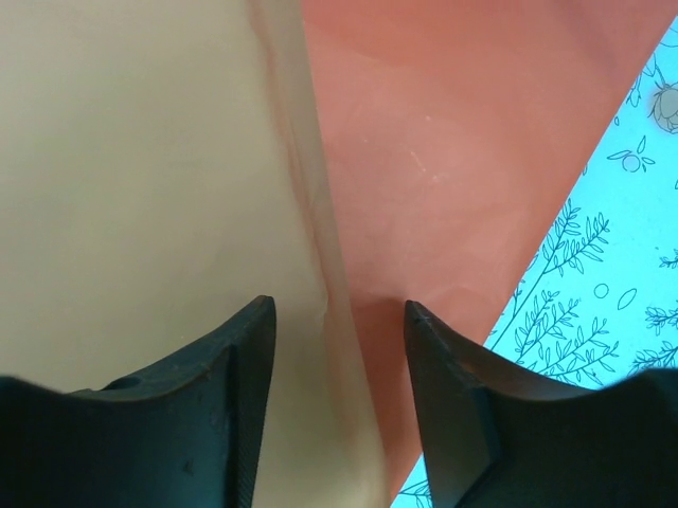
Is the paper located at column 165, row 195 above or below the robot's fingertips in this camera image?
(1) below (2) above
(2)
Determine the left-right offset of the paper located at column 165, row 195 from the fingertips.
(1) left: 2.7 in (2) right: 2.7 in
(1)
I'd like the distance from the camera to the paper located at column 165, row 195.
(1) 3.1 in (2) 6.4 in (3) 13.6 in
(2)
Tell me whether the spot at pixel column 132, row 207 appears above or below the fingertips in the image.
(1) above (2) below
(1)
